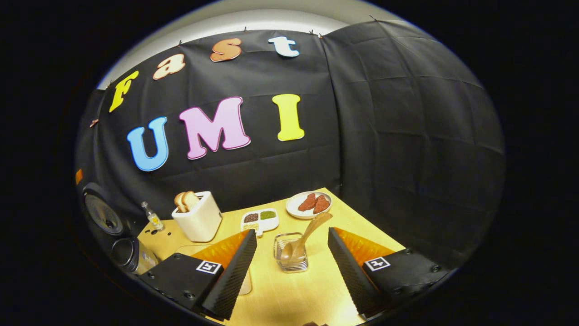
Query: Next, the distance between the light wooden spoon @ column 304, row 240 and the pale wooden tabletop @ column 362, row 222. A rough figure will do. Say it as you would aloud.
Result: twelve inches
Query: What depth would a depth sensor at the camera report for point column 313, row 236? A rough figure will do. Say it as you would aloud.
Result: seventeen inches
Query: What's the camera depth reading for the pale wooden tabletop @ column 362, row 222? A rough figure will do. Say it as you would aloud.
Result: seventeen inches
